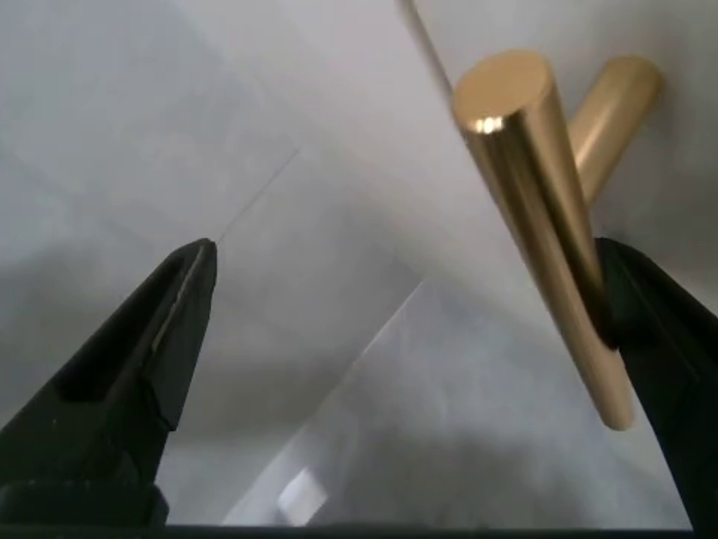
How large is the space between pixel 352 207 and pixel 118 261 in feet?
1.06

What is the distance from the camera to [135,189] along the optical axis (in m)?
0.56

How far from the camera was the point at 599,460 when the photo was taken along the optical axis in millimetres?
646

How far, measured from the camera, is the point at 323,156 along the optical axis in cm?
65.7

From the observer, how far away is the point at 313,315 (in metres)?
0.80

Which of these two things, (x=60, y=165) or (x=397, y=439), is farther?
(x=397, y=439)

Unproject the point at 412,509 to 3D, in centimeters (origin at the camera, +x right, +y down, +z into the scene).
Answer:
(8.4, 38.0, 77.1)

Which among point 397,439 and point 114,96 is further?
point 397,439

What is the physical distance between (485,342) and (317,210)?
34.7 cm

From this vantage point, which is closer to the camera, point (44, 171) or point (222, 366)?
point (44, 171)

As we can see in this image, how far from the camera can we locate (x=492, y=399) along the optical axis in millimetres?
755

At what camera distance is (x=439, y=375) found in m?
0.82

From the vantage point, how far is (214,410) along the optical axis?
2.618 feet

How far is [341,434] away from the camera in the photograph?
89.7 centimetres

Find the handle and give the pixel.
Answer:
(549, 210)

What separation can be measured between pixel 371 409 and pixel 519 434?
268mm

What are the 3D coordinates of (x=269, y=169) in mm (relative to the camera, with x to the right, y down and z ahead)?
(-114, -128, 631)

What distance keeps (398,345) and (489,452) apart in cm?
24.4
